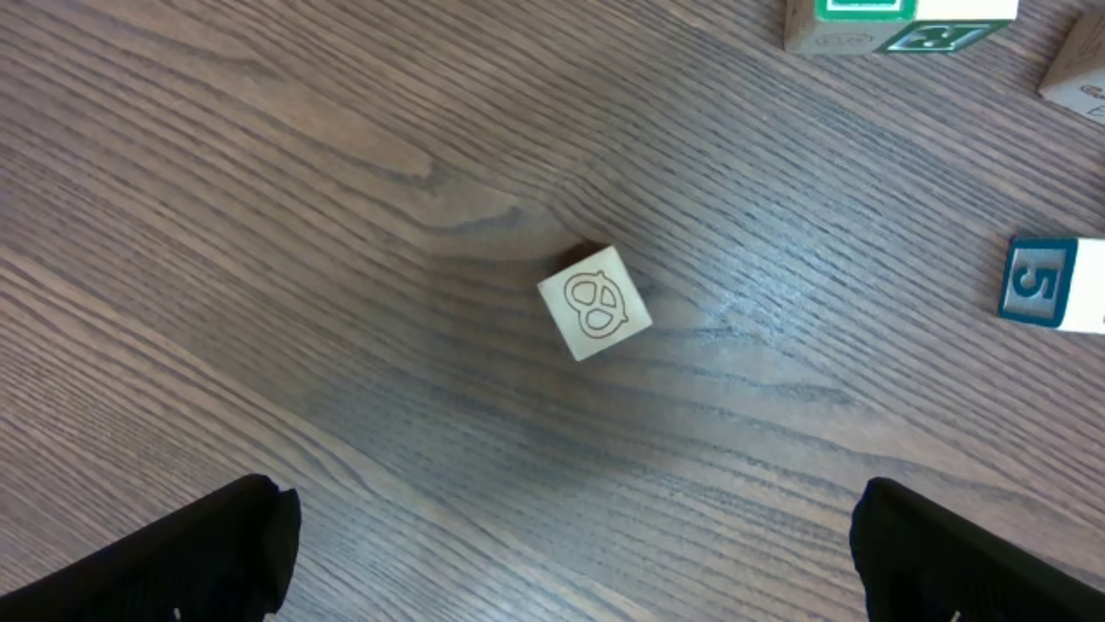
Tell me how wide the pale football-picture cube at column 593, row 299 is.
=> About 2.9 cm.
